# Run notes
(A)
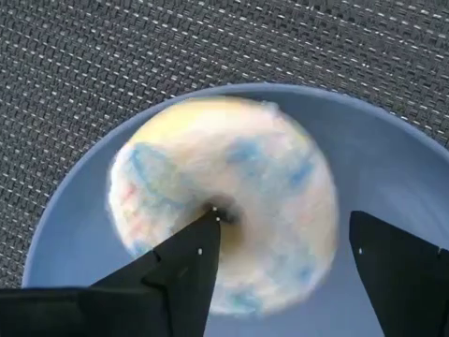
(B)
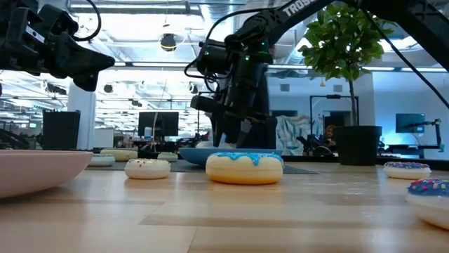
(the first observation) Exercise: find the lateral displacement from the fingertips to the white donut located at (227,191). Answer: 20 mm to the left
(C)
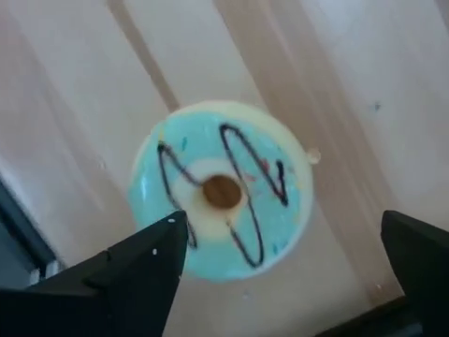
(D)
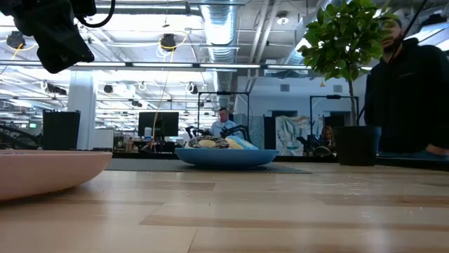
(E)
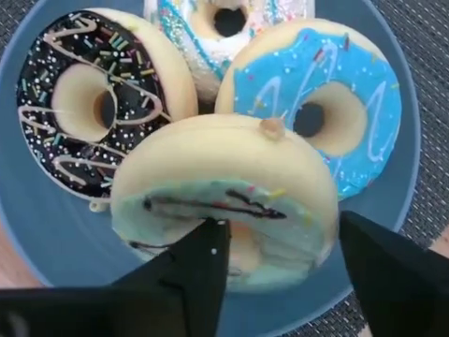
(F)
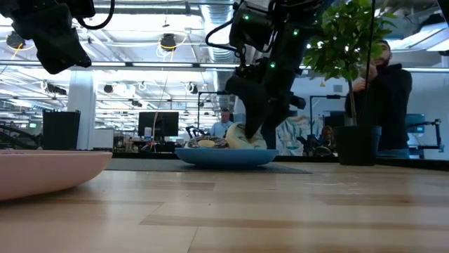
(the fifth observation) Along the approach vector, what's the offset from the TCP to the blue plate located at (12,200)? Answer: About 25 mm
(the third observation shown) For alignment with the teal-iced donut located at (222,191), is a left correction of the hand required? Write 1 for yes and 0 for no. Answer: 1
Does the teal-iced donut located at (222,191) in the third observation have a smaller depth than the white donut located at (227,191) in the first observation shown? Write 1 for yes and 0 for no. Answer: 0
